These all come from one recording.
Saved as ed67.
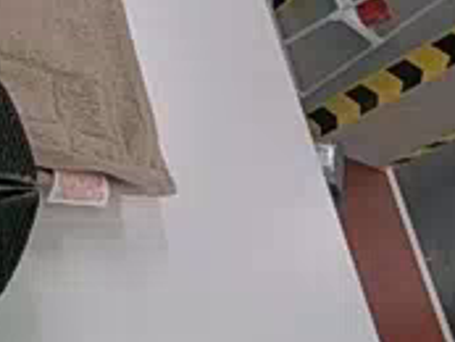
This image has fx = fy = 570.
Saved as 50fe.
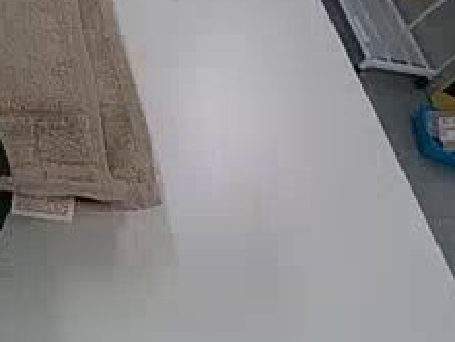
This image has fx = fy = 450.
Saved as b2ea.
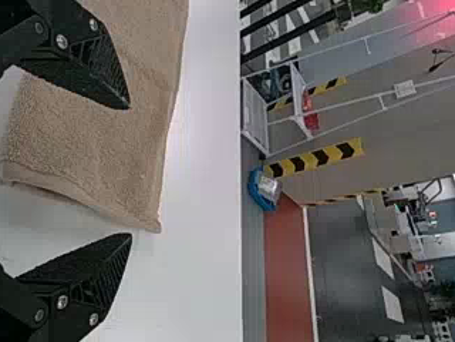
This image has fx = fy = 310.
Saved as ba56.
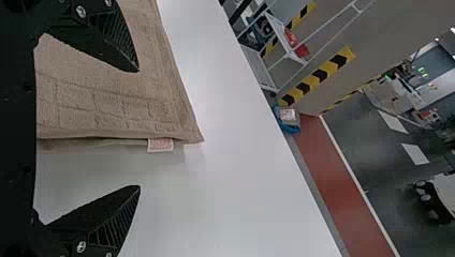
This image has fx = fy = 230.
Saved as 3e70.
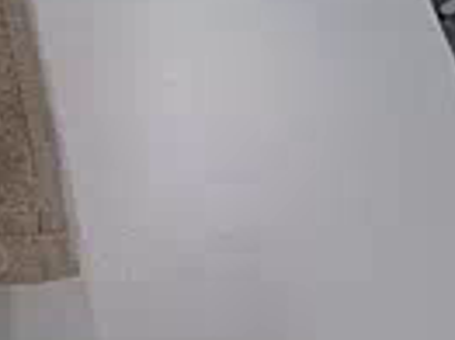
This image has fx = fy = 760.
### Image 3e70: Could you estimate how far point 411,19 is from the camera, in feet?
approximately 1.3 ft

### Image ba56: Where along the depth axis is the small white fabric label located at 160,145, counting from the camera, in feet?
approximately 0.8 ft

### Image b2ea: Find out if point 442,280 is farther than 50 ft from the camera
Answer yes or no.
no

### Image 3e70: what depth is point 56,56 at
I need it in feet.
approximately 0.9 ft

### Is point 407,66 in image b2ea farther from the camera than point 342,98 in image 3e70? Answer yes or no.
yes

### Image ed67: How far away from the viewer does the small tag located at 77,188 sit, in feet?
approximately 0.8 ft

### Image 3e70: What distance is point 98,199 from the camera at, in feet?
approximately 0.8 ft

